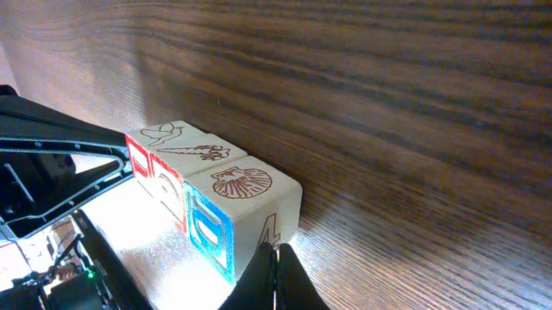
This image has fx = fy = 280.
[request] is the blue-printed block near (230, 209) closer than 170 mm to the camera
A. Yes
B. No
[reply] A
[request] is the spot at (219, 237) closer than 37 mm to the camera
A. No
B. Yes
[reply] A
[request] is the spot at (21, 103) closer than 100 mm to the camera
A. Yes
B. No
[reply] B
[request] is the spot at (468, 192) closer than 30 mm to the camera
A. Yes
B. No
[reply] B
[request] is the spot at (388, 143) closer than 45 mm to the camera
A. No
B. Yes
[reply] A
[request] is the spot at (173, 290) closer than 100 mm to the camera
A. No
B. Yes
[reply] A
